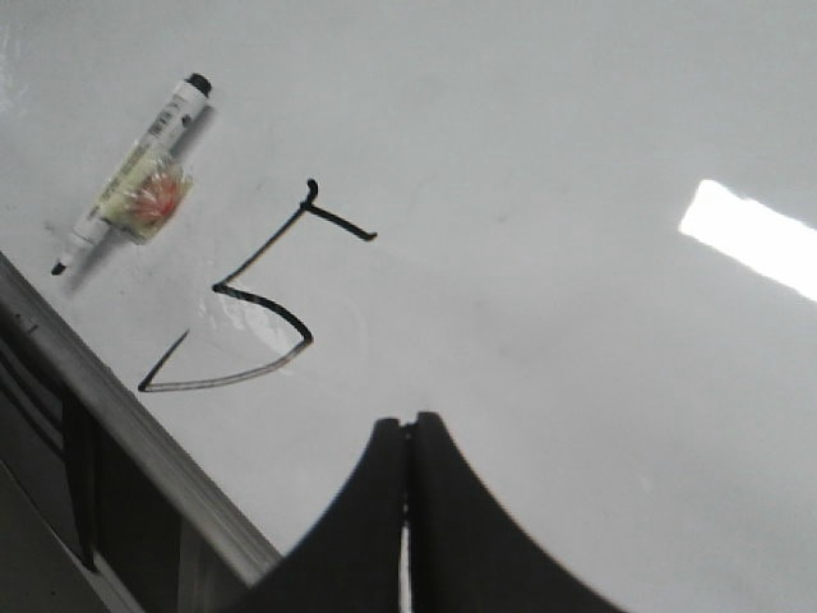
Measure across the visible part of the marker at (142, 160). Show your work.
Actual span ≈ 12.9 cm
Edges: (59, 274), (203, 78)
Span in pixels = √((203 − 59)² + (274 − 78)²) = 243 px
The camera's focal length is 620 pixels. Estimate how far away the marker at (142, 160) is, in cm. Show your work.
Depth = focal length × actual span / span in pixels = 620 × 12.9 / 243 = 32.9 cm
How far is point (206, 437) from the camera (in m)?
0.298
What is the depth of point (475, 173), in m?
0.297
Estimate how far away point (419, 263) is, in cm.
29.3
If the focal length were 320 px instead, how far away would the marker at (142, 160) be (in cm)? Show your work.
Depth = focal length × actual span / span in pixels = 320 × 12.9 / 243 = 17.0 cm
